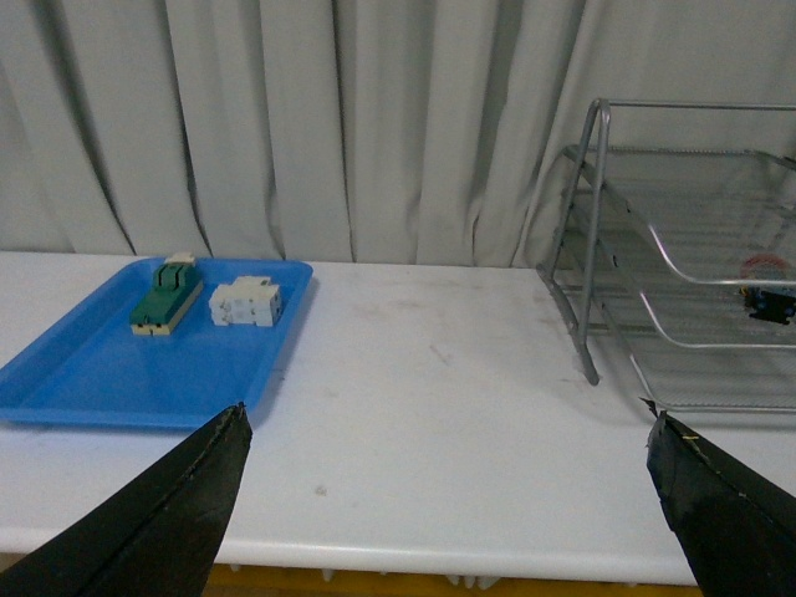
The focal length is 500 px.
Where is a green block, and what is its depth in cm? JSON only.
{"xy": [167, 300], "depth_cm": 60.6}
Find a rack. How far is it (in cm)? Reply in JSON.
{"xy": [596, 249], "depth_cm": 54.1}
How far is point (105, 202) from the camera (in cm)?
70.8
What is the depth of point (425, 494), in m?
0.401
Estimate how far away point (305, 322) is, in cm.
62.1
